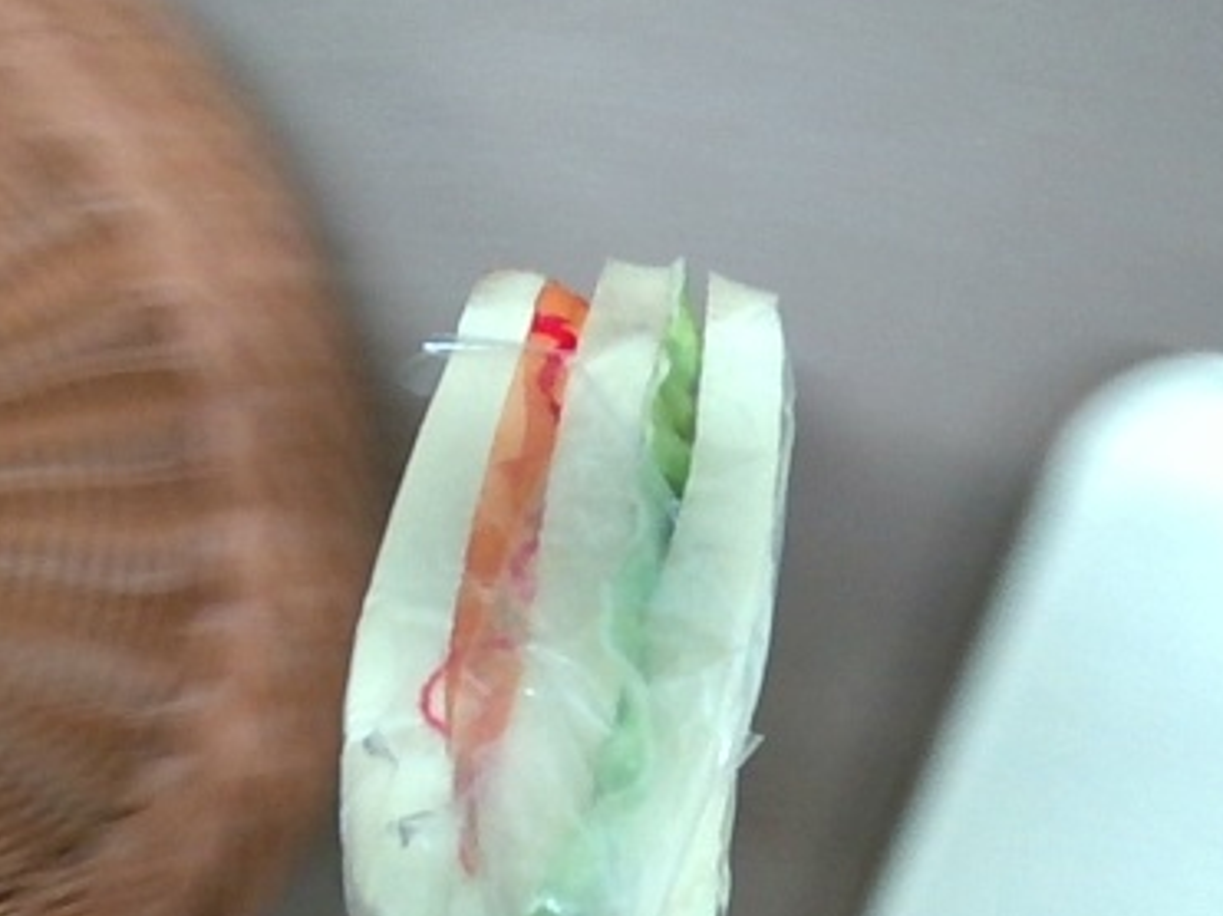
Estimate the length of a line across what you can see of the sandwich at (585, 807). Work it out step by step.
Physical size ≈ 4.3 cm
Opposite edges: (339, 773), (731, 828)
Size in pixels = √((731 − 339)² + (828 − 773)²) = 396 px
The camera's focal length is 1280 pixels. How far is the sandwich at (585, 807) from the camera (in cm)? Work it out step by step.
Depth = focal length × physical size / size in pixels = 1280 × 4.3 / 396 = 13.9 cm
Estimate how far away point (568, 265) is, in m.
0.277
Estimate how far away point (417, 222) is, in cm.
27.5
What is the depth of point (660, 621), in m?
0.142
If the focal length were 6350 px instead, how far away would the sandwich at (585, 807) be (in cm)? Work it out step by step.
Depth = focal length × physical size / size in pixels = 6350 × 4.3 / 396 = 69.0 cm
